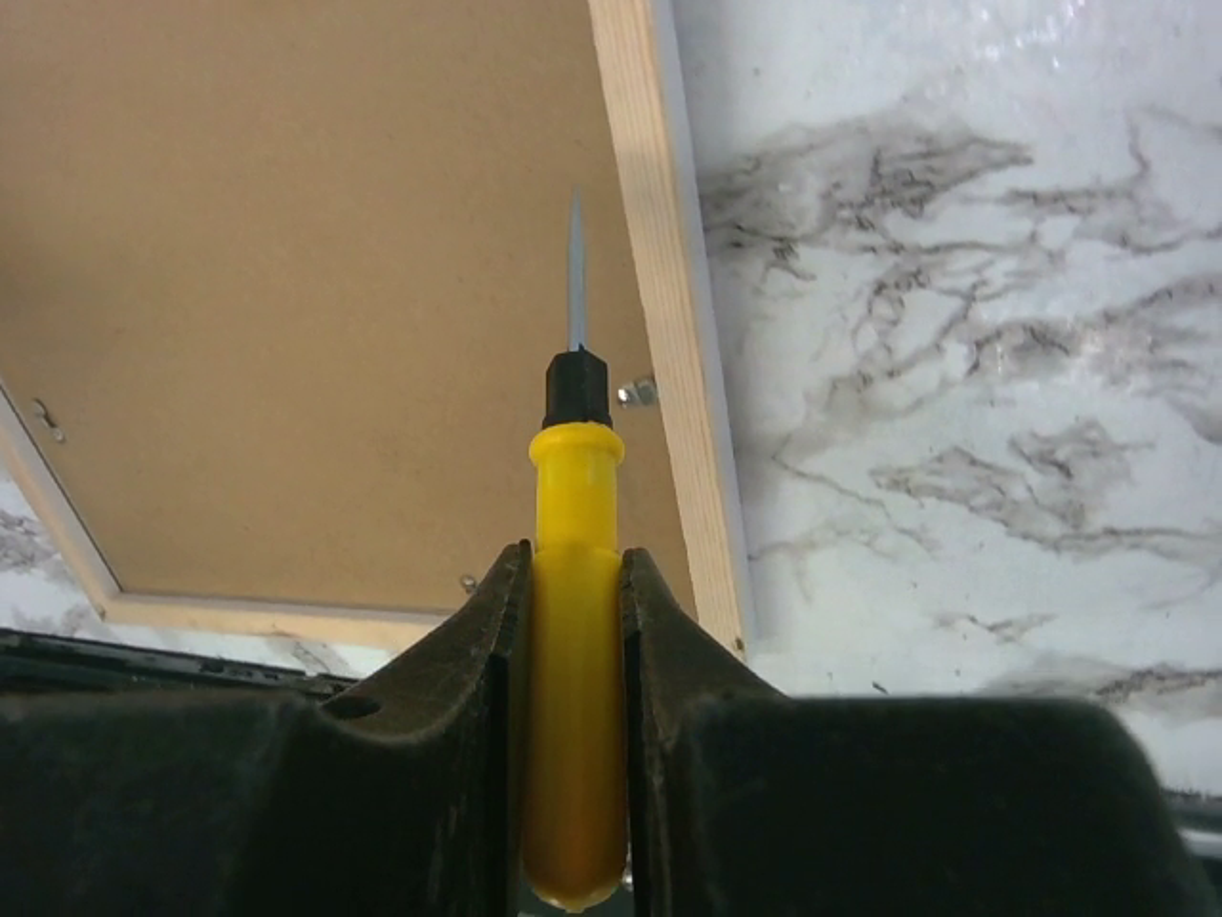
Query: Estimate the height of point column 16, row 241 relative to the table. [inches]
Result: 1.1 inches.
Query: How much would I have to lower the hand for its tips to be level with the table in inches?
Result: 4.4 inches.
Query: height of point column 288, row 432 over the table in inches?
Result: 0.8 inches.
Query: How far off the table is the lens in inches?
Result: 9.1 inches.
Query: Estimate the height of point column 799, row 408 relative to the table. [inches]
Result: 0.0 inches.
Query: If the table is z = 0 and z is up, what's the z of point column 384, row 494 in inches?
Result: 0.7 inches.
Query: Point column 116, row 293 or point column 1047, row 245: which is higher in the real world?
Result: Point column 116, row 293.
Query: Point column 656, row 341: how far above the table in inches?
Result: 1.0 inches.
